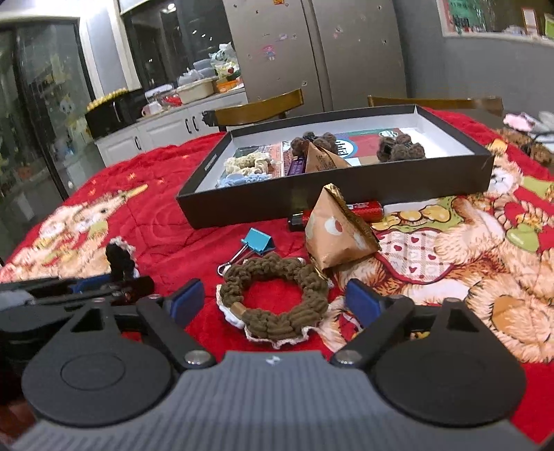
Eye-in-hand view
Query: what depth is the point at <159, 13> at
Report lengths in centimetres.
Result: It's 158.4 cm away.
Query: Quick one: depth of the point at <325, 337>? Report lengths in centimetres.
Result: The camera is 13.4 cm from the point at <325, 337>.
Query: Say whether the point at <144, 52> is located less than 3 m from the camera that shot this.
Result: yes
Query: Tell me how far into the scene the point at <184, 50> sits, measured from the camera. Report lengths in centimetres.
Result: It's about 181.1 cm away.
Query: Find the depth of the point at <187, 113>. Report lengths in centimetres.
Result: Close to 167.7 cm.
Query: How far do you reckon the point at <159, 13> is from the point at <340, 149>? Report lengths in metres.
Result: Around 2.434 m.
